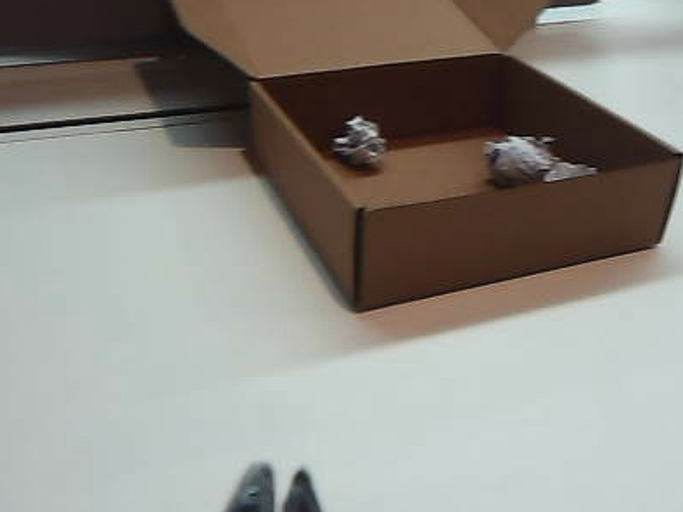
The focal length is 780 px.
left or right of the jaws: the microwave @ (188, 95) not in view
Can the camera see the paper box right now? yes
